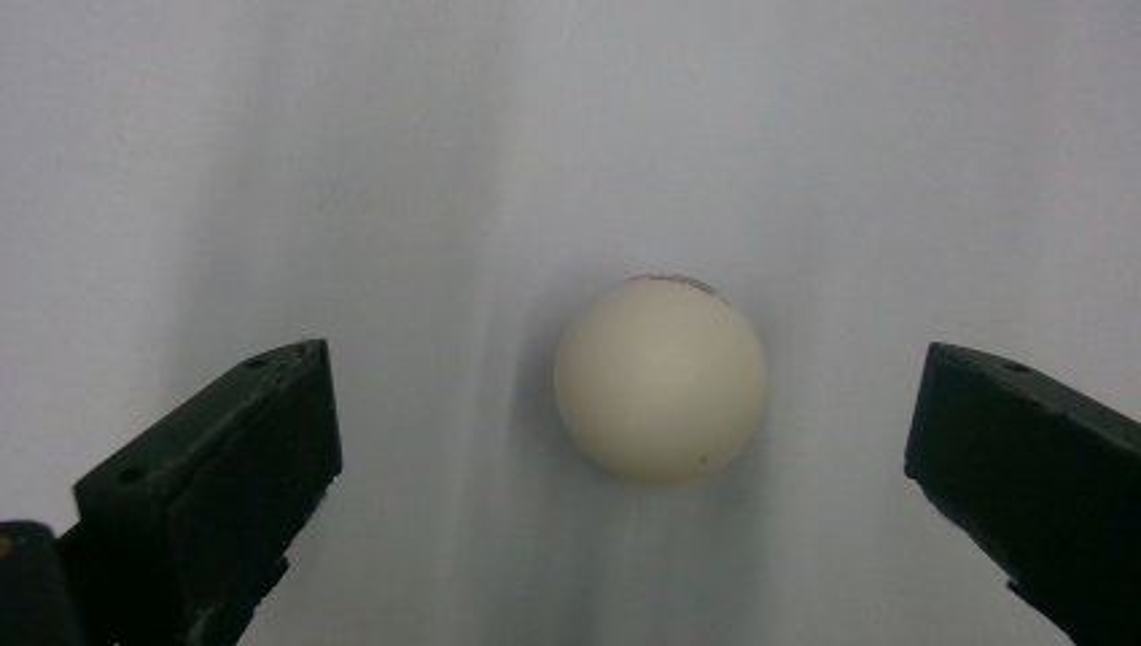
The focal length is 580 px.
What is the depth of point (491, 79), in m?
0.141
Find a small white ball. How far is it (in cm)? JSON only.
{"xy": [660, 362], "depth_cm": 9.5}
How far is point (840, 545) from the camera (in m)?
0.127
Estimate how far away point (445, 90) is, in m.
0.142
